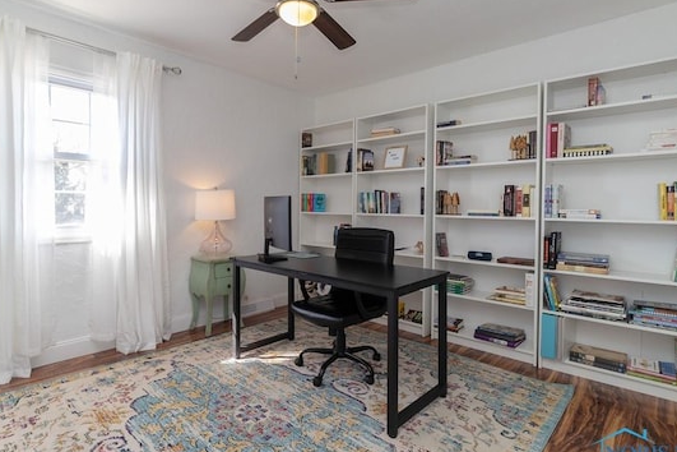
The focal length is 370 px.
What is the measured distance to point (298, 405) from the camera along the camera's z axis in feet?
7.08

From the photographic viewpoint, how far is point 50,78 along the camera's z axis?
257 cm

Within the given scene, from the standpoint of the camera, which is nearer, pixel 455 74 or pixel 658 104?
pixel 658 104

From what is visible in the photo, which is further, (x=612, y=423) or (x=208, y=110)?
(x=208, y=110)

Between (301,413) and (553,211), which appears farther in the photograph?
(553,211)

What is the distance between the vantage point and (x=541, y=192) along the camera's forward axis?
2.74 meters

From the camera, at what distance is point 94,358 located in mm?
2756

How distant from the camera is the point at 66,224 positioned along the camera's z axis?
269 centimetres

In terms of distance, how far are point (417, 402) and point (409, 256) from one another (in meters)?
1.51

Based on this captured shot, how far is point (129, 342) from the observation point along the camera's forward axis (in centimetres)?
285

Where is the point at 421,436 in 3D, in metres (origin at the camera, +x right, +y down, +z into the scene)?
(0.42, 1.06, 1.91)

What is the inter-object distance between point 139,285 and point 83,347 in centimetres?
60

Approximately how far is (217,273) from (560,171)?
2915mm

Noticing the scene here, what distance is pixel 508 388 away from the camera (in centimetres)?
242

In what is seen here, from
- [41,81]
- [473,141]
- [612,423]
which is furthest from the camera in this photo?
[473,141]

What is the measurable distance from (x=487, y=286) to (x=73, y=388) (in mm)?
3142

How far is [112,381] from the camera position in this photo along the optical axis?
7.87 ft

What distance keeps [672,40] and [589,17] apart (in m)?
0.51

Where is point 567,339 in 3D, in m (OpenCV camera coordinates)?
(1.67, 0.82, 2.78)

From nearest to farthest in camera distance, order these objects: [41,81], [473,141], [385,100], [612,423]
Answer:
[612,423], [41,81], [473,141], [385,100]

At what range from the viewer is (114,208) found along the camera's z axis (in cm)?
280

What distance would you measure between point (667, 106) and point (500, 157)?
3.53ft

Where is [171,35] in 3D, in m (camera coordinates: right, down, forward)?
(-1.34, -1.53, 2.88)
